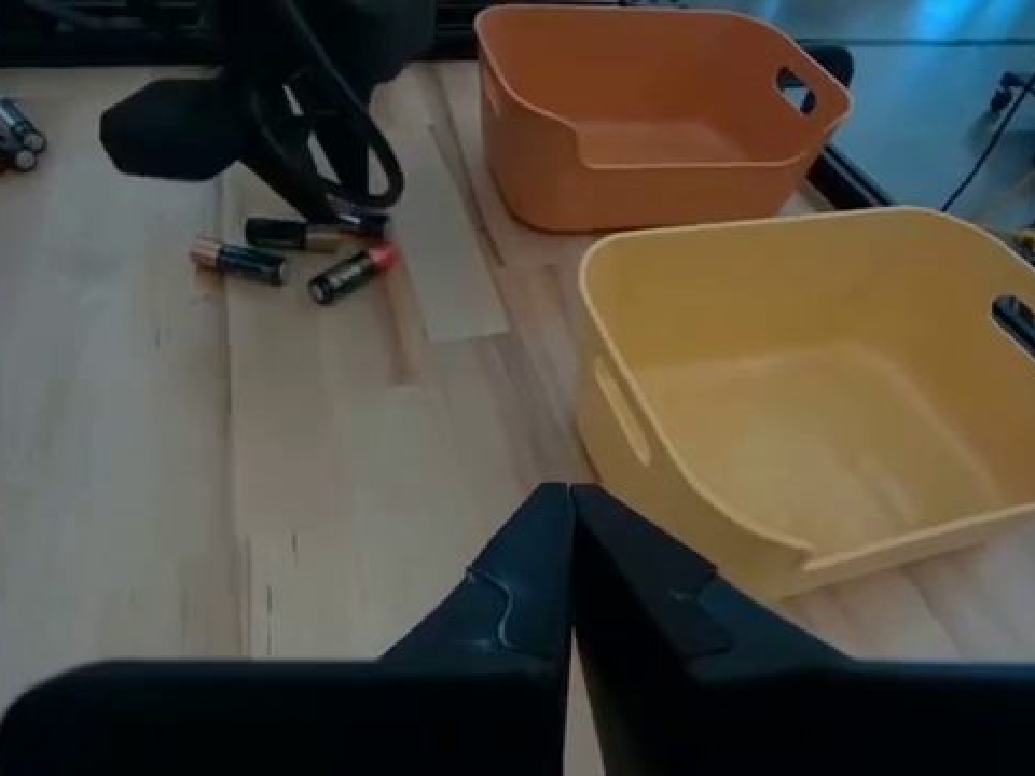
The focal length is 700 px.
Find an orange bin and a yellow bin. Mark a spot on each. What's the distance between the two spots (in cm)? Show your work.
Orange bin: at (645, 128), depth ≈ 50.0 cm
Yellow bin: at (826, 423), depth ≈ 33.0 cm
Gap across the image ≈ 21.0 cm
Depth gap = 50.0 - 33.0 = 17.0 cm
Total distance = √(gap across the image² + depth gap²) = √(21.0² + 17.0²) = 27.0 cm
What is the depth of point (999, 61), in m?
2.919
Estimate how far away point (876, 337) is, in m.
0.357
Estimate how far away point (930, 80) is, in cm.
272.2
